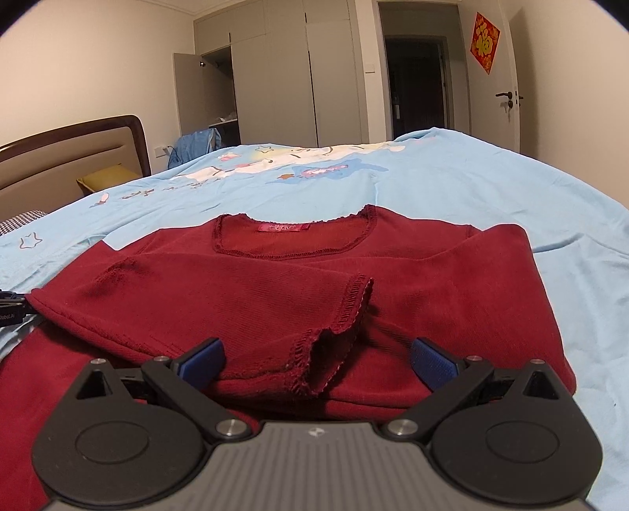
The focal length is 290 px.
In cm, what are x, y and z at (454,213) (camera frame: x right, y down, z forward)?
(16.2, -7.4, 31.7)

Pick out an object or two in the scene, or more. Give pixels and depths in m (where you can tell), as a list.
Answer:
- dark red long-sleeved shirt [299, 252]
- frilled cuff [334, 346]
- light blue bedsheet [491, 185]: 0.392 m

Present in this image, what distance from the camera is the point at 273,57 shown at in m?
2.44

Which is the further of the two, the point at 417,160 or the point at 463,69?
the point at 463,69

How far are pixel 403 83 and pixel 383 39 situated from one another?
5.188 ft

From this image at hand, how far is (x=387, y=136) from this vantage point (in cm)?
258.4

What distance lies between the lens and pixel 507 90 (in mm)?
1405

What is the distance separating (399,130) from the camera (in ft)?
12.22

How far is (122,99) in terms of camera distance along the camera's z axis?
1.83m

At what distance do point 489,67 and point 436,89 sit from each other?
2.34 meters

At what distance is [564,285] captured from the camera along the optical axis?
0.562 feet

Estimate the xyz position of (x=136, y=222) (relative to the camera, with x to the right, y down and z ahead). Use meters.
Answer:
(-0.359, -0.104, 0.488)

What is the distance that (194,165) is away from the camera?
136.2 centimetres

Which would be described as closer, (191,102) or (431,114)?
(191,102)

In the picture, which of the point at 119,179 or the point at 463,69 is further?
the point at 463,69

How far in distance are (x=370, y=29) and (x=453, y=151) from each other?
8.200 ft

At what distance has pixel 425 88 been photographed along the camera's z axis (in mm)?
3523

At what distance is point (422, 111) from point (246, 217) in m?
4.44
